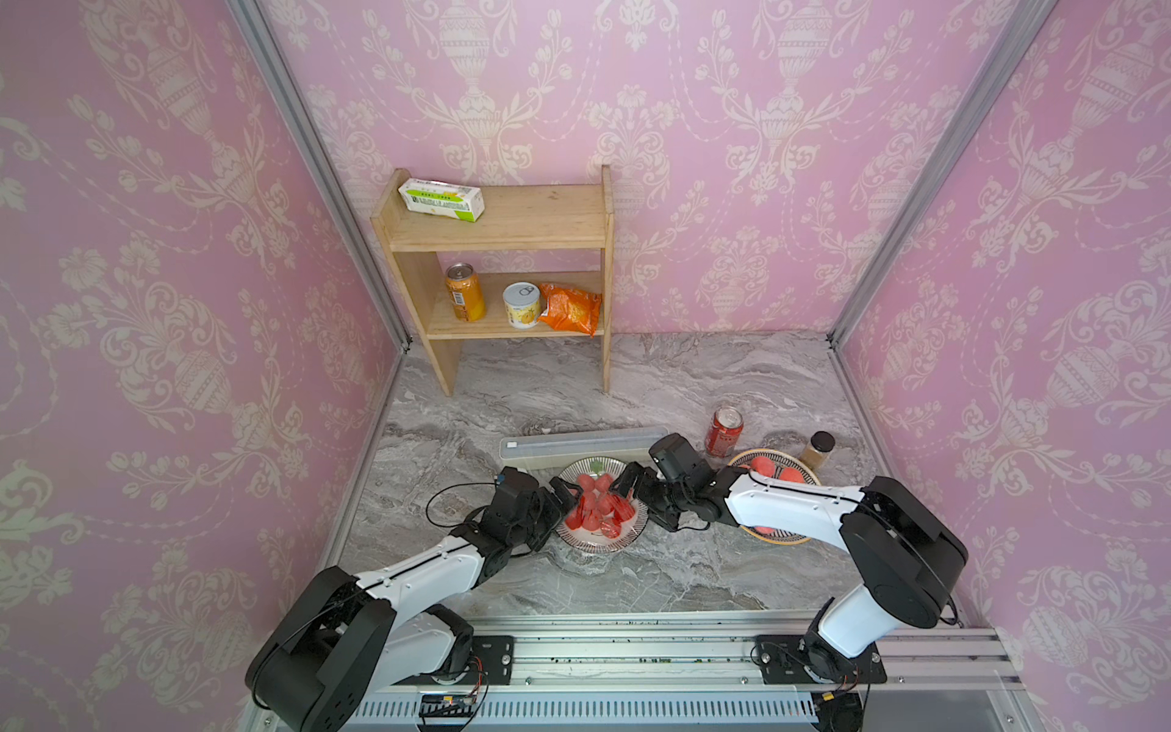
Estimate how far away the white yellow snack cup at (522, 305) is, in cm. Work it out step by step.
Edges: (522, 280), (522, 330)
Real size ≈ 10.3 cm
Size in pixels = 330 - 280 = 50 px
Focal length ≈ 450 px
Distance = focal length * real size / size in pixels = 450 * 10.3 / 50 = 92.7 cm
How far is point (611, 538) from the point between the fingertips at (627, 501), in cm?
7.8
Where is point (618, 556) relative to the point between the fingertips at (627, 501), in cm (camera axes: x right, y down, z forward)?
-2.1, 9.5, -2.9
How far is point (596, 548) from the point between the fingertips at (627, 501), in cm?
10.8
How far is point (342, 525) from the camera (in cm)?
95.9
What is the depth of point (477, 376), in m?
1.156
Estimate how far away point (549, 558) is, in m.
0.863
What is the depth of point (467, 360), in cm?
118.4
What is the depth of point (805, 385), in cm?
112.5
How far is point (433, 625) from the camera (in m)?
0.633
